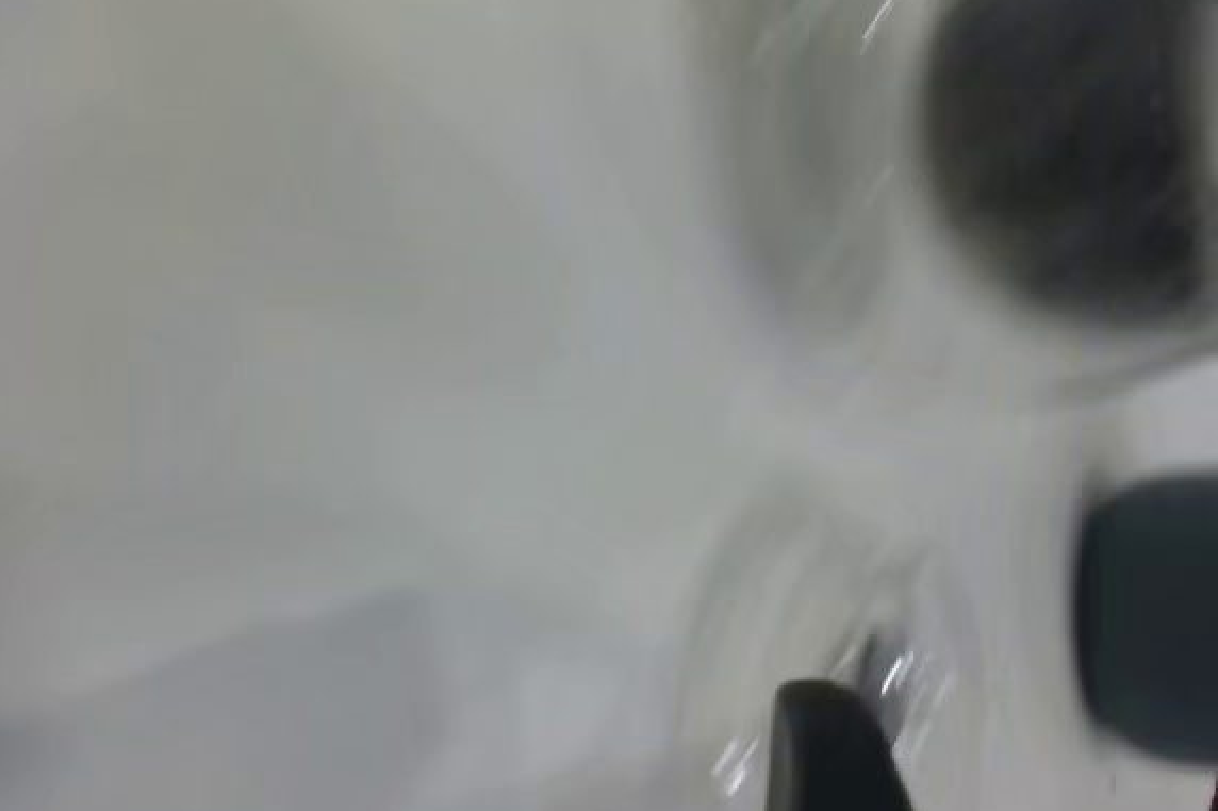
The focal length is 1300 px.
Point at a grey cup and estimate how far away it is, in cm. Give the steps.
Pixel: (1150, 614)
Edge pixels: (1145, 482), (1145, 752)
Size in the image = 752 − 482 = 270 px
Actual size ≈ 8.6 cm
Distance = focal length × actual size ÷ size in the image = 1300 × 8.6 ÷ 270 = 41.4 cm
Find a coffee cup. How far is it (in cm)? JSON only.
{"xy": [1070, 145], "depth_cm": 20.3}
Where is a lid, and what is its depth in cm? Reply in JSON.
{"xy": [825, 614], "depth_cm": 25.9}
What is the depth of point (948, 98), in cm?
21.5
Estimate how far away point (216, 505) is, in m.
0.139
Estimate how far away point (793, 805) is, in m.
0.100
